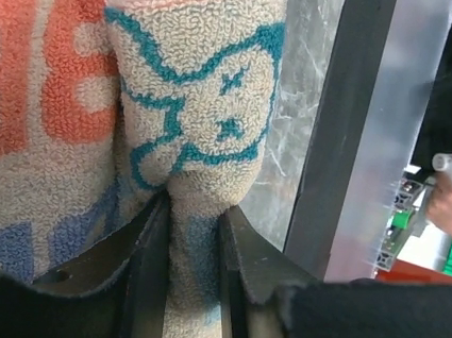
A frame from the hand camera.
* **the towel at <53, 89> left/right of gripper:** left
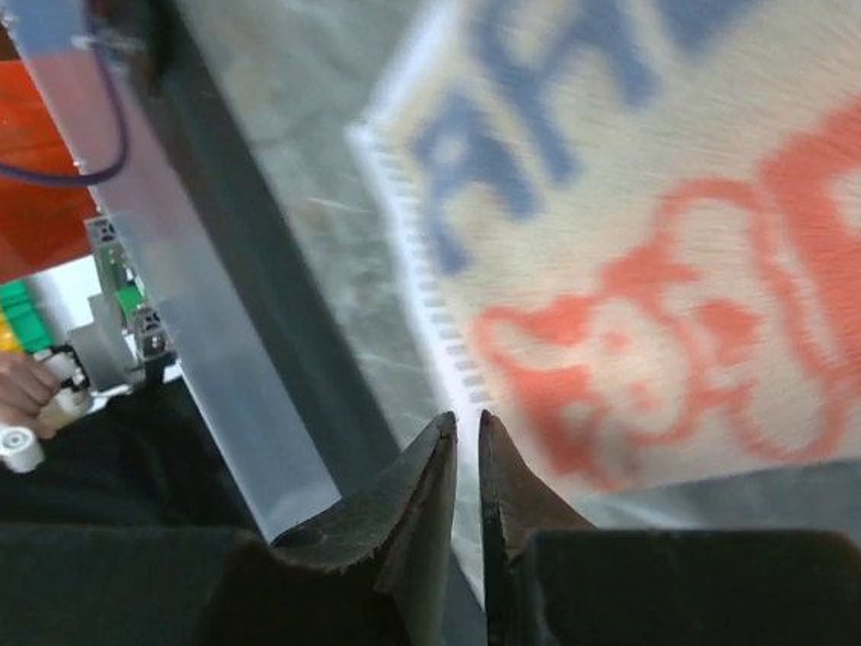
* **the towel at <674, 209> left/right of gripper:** right
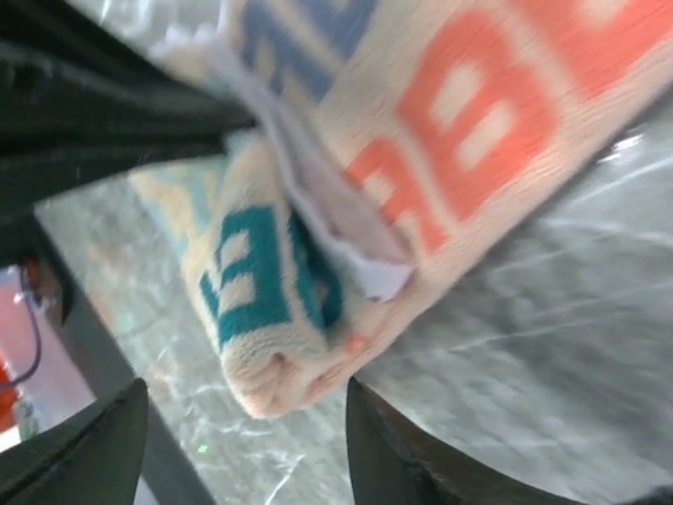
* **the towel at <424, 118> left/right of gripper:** right
